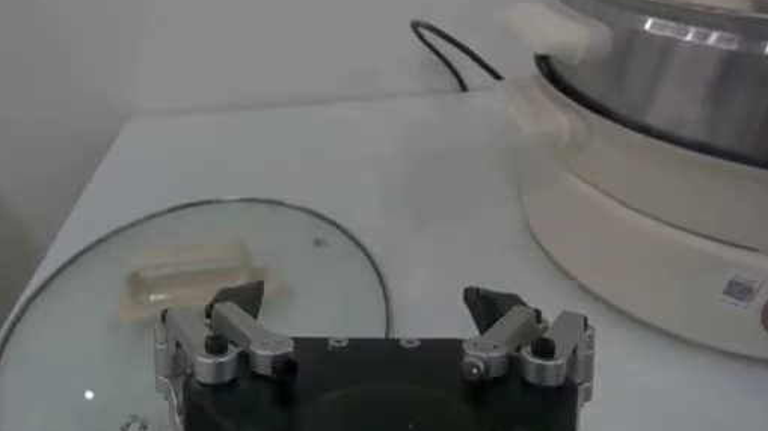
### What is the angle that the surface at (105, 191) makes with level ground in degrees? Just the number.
0

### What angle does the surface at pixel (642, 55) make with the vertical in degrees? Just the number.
2

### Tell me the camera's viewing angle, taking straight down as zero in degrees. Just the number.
51

